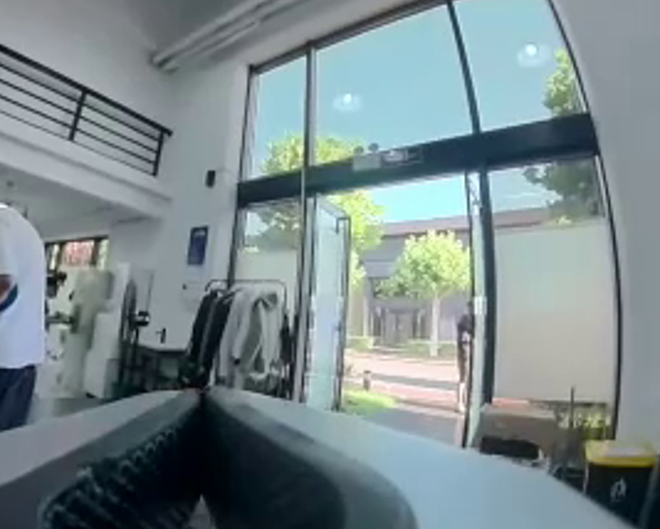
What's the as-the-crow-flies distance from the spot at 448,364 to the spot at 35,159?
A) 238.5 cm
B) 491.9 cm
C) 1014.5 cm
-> B)
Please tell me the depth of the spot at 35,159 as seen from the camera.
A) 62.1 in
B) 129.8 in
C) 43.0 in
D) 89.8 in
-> B)
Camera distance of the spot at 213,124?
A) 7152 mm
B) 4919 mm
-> B)
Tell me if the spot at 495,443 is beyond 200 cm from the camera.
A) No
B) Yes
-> B)
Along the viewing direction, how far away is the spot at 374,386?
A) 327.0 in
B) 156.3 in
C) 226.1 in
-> B)
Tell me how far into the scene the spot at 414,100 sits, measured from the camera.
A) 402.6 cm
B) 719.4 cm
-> A)
